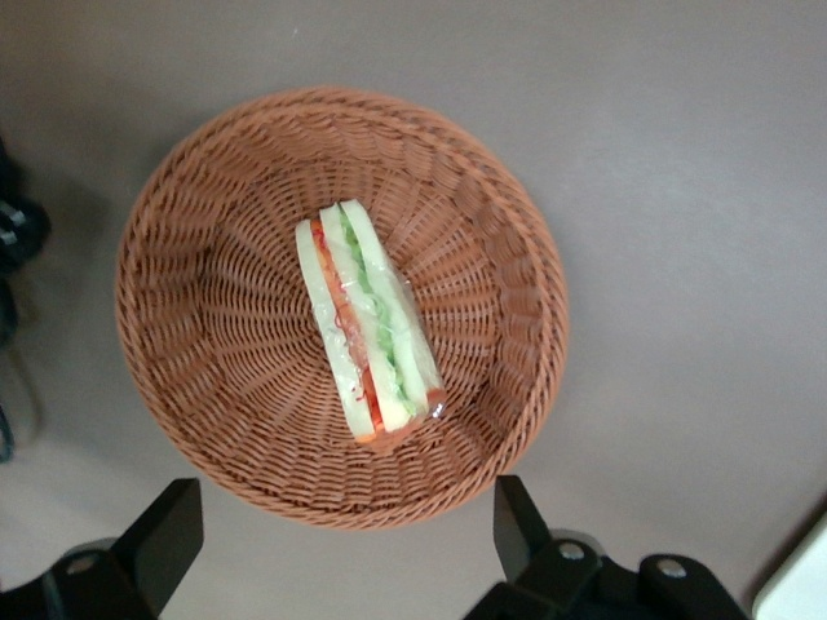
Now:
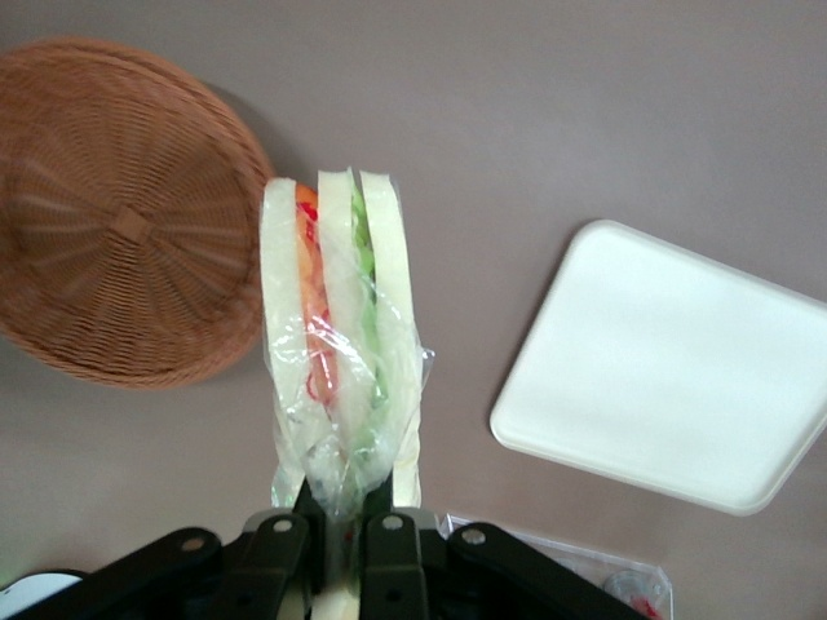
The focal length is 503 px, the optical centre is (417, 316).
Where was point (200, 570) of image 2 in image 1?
on the gripper
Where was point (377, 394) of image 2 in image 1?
moved
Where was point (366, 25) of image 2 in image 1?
[700, 86]
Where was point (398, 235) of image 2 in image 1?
moved
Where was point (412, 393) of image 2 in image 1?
moved
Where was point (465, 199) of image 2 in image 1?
[785, 322]
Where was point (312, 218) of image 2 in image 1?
moved
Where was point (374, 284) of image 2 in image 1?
moved
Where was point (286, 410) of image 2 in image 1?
moved
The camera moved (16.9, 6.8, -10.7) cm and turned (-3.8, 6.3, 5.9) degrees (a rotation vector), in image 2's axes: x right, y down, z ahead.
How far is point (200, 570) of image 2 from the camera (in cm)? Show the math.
Match in image 1: it moves with the camera, so can't triangulate
Estimated depth ≈ 10.1 cm
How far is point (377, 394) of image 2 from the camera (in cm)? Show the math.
Match in image 1: it moved, so can't triangulate
Estimated depth ≈ 13.9 cm
